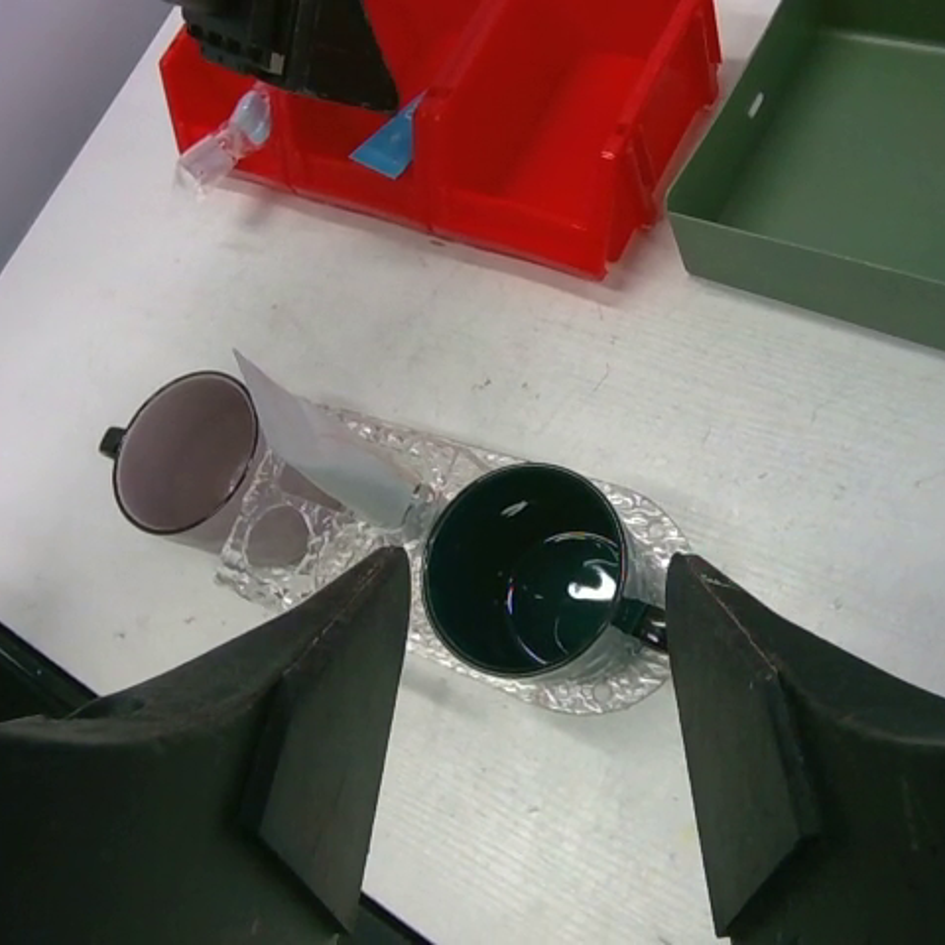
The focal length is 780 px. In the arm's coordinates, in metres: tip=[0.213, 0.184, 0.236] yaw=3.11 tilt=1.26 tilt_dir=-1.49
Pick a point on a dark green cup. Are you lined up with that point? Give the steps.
Dark green cup: at (534, 571)
Where the gripper would land, going straight down: (708, 685)
Error right in the picture ≈ -0.080 m
Error up in the picture ≈ 0.057 m
Picture right, in the arm's axes = (cos(yaw), sin(yaw)) = (cos(3.11), sin(3.11)) = (-1.000, 0.032)
Picture up, in the arm's axes = (-sin(yaw), cos(yaw)) = (-0.032, -1.000)
Move = error right · picture right + error up · picture up = -0.080 · (-1.000, 0.032) + 0.057 · (-0.032, -1.000) = (0.078, -0.060) m
Goal = tip + move = (0.213, 0.184) + (0.078, -0.060) = (0.291, 0.124) m
Distance to move = √(0.078² + (-0.060)²) = 0.098 m
Lined up (within 0.02 m)? 0.098 ≥ 0.02, so no
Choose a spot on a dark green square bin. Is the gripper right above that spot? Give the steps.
Dark green square bin: at (932, 172)
Where the gripper would land, going straight down: (708, 685)
Error right in the picture ≈ 0.137 m
Error up in the picture ≈ 0.258 m
Picture right, in the arm's axes = (cos(yaw), sin(yaw)) = (cos(3.11), sin(3.11)) = (-1.000, 0.032)
Picture up, in the arm's axes = (-sin(yaw), cos(yaw)) = (-0.032, -1.000)
Move = error right · picture right + error up · picture up = 0.137 · (-1.000, 0.032) + 0.258 · (-0.032, -1.000) = (-0.145, -0.254) m
Goal = tip + move = (0.213, 0.184) + (-0.145, -0.254) = (0.068, -0.070) m
Distance to move = √((-0.145)² + (-0.254)²) = 0.292 m
Lined up (within 0.02 m)? 0.292 ≥ 0.02, so no
